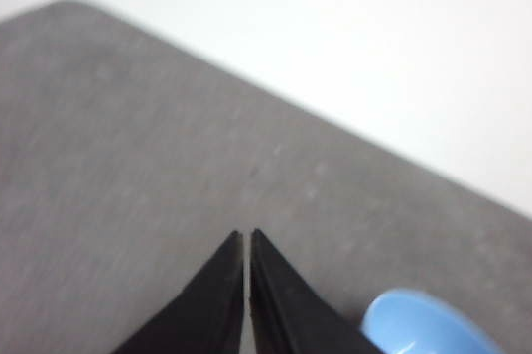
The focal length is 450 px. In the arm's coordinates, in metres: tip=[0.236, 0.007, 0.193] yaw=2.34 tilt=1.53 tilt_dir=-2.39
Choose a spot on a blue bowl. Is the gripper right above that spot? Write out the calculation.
Blue bowl: pixel (429, 335)
Where the gripper would land: below the image
Gap right in the image ≈ 0.214 m
Gap up in the image ≈ 0.164 m
Image right, in the arm's axes = (cos(yaw), sin(yaw)) = (cos(2.34), sin(2.34)) = (-0.696, 0.718)
Image up, in the arm's axes = (-sin(yaw), cos(yaw)) = (-0.718, -0.696)
Move = gap right × image right + gap up × image up = 0.214 × (-0.696, 0.718) + 0.164 × (-0.718, -0.696) = (-0.267, 0.040) m
Goal = tip + move = (0.236, 0.007) + (-0.267, 0.040) = (-0.031, 0.047) m
Distance to move = √((-0.267)² + 0.040²) = 0.270 m
Lined up (within 0.02 m)? 0.270 ≥ 0.02, so no
